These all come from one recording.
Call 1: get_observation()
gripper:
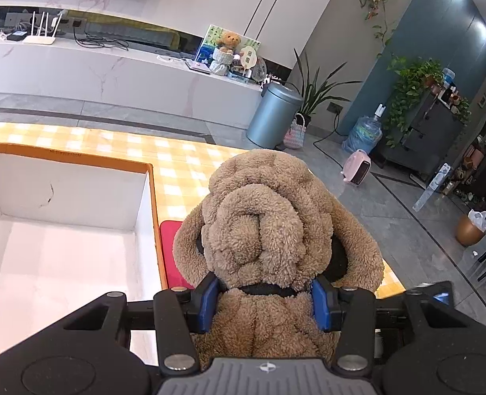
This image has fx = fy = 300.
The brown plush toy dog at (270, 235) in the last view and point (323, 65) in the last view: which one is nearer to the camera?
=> the brown plush toy dog at (270, 235) in the last view
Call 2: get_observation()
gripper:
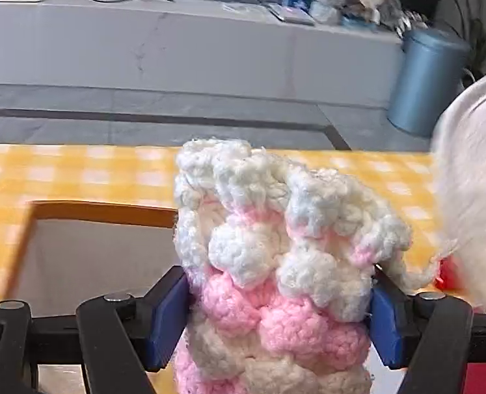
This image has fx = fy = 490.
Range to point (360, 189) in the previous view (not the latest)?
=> 2.03 meters
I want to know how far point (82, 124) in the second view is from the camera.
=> 1.46 meters
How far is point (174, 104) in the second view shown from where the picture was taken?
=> 1.67 meters
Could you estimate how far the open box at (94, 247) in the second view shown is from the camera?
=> 0.32 meters
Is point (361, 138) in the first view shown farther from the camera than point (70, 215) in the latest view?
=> yes
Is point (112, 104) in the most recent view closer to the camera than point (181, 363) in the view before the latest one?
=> no
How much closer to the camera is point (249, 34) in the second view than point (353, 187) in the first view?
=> 0.34 meters
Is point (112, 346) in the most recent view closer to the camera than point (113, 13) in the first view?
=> yes
